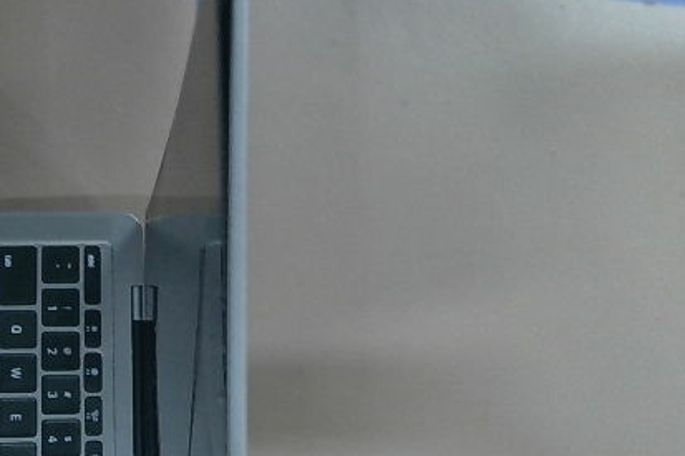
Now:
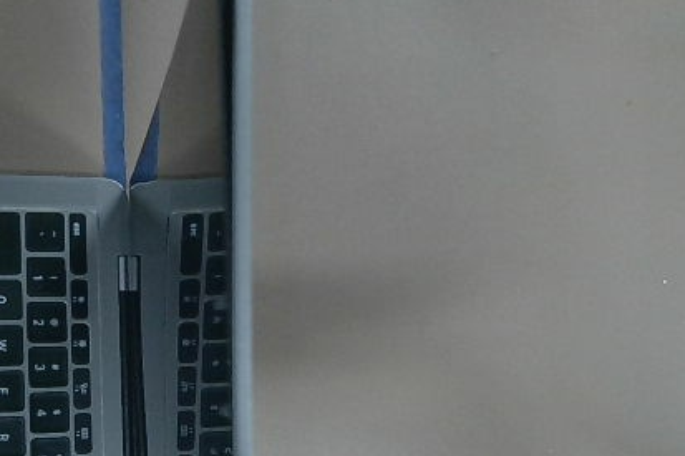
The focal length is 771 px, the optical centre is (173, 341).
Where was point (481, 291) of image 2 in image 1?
[538, 368]
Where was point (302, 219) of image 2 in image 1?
[370, 303]
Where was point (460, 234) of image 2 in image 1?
[517, 315]
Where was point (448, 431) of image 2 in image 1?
out of view
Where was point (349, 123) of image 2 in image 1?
[413, 213]
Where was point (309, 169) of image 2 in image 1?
[376, 257]
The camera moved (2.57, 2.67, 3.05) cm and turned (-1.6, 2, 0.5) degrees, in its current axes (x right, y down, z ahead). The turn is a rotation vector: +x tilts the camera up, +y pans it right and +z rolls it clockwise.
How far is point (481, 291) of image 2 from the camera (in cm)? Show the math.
In image 1: (538, 368)
Lens distortion: small
Without the rotation = (538, 368) rotated by (1.6, -2, -0.5) degrees = (506, 343)
Shift in y = 343 - 291 = 52 px
Pixels from centre = 343 - 341 = 2 px
Depth = (focal length * move down - pixels from centre * move ahead) / shift = (771 * 2.67 - 2 * 3.05) / 52 = (2058.57 - 6.1) / 52 = 2052.47 / 52 = 39.5 cm
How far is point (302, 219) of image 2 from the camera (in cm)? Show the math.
In image 1: (370, 303)
Lens distortion: small
Without the rotation = (370, 303) rotated by (1.6, -2, -0.5) degrees = (341, 280)
Shift in y = 280 - 219 = 61 px
Pixels from centre = 280 - 341 = -61 px
Depth = (focal length * move down - pixels from centre * move ahead) / shift = (771 * 2.67 - (-61) * 3.05) / 61 = (2058.57 - (-186.05)) / 61 = 2244.62 / 61 = 36.8 cm
